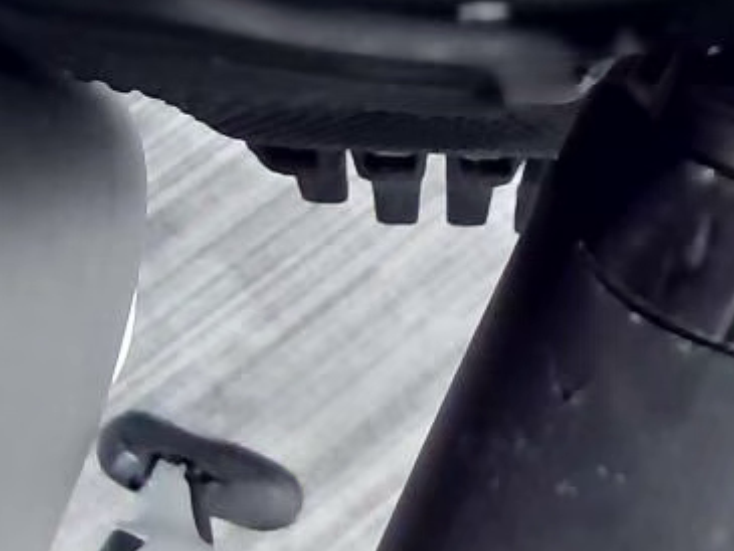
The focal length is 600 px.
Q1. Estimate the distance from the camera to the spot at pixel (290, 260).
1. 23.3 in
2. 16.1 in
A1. 1. 23.3 in

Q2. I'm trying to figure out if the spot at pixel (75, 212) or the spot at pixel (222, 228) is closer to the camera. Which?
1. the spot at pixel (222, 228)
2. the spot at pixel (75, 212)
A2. 2. the spot at pixel (75, 212)

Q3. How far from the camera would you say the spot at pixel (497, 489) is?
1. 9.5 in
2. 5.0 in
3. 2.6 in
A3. 3. 2.6 in

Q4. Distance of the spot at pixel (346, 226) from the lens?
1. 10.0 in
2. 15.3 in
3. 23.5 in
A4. 3. 23.5 in

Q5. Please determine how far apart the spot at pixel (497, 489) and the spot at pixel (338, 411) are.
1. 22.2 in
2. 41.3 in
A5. 1. 22.2 in

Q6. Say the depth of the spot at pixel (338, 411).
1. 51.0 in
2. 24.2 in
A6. 2. 24.2 in

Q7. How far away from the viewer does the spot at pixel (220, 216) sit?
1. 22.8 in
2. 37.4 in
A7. 1. 22.8 in

